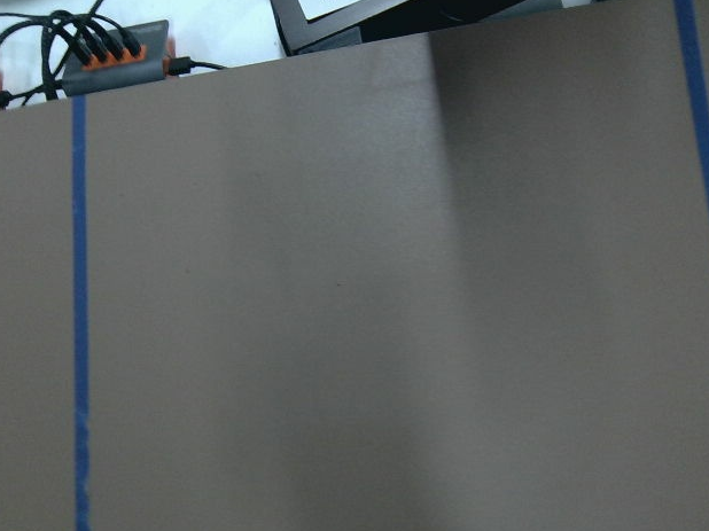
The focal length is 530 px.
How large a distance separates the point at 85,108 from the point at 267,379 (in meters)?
0.233

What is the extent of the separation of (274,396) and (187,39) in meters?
0.308

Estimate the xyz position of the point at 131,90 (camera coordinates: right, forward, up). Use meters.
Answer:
(-0.158, 0.376, 0.124)

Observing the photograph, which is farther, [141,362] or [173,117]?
[173,117]

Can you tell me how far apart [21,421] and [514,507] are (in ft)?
1.044

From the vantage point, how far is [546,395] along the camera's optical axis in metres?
0.311

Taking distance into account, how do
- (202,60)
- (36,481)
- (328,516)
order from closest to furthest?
(328,516)
(36,481)
(202,60)

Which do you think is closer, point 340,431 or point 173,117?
point 340,431

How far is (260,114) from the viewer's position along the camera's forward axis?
0.359 meters

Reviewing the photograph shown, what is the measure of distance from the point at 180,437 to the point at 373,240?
174mm

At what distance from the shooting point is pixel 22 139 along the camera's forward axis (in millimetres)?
381

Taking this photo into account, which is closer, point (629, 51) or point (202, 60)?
point (629, 51)

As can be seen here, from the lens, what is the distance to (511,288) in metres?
0.322

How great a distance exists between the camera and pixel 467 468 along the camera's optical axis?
0.310m

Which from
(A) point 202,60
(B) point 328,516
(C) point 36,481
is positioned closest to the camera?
(B) point 328,516

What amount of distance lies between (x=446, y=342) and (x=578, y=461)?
0.328ft

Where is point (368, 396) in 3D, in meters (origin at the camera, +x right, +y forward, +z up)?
(0.009, 0.324, -0.080)

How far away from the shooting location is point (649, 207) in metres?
0.318

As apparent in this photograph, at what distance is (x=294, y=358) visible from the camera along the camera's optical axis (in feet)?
1.093

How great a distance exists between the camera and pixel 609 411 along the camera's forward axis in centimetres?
30.5

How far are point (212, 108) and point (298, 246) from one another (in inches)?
4.53

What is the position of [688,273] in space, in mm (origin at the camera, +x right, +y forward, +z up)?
(196, 310, -5)

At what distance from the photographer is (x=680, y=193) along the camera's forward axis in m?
0.317
